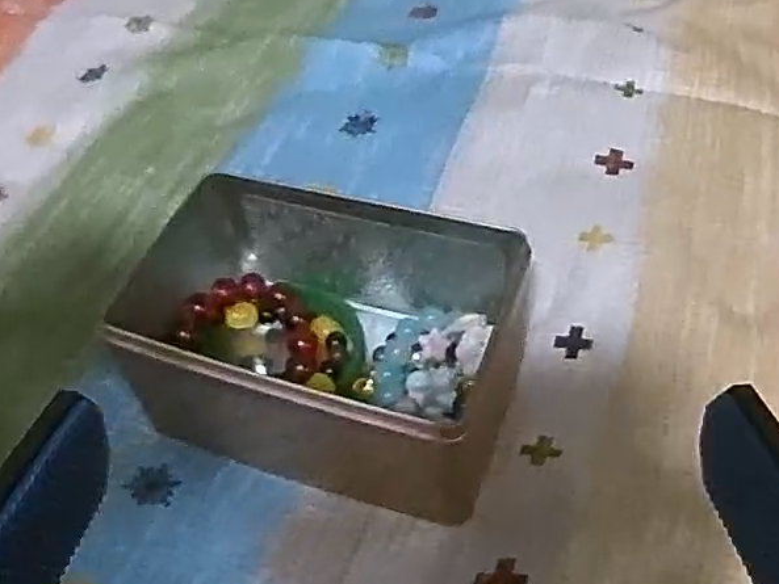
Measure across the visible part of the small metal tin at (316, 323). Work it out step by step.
True size ≈ 11.2 cm
Endpoints: (278, 472), (349, 198)
Apparent size = √((349 − 278)² + (472 − 198)²) = 283 px
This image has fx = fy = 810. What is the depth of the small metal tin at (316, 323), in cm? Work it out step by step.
Depth = focal length × true size / apparent size = 810 × 11.2 / 283 = 32.1 cm
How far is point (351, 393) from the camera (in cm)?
32.5
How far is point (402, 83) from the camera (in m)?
0.472
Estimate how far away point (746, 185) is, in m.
0.391
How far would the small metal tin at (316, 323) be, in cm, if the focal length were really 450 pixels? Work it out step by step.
Depth = focal length × true size / apparent size = 450 × 11.2 / 283 = 17.8 cm
